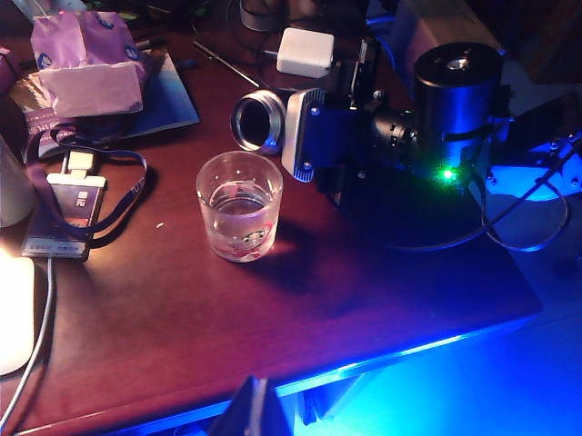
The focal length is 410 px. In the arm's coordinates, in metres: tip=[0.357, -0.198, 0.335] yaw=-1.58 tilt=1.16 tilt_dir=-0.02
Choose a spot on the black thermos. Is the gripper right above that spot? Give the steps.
Black thermos: pixel (258, 122)
Where the gripper would land: below the picture
Offset right in the picture ~ -0.024 m
Offset up in the picture ~ 0.260 m
Picture right, in the arm's axes = (cos(yaw), sin(yaw)) = (cos(-1.58), sin(-1.58)) = (-0.009, -1.000)
Picture up, in the arm's axes = (-sin(yaw), cos(yaw)) = (1.000, -0.009)
Move = offset right * picture right + offset up * picture up = -0.024 * (-0.009, -1.000) + 0.260 * (1.000, -0.009) = (0.260, 0.022) m
Goal = tip + move = (0.357, -0.198) + (0.260, 0.022) = (0.617, -0.176) m
Distance to move = sqrt(0.260**2 + 0.022**2) = 0.261 m
Lined up (within 0.02 m)? 0.261 >= 0.02, so no
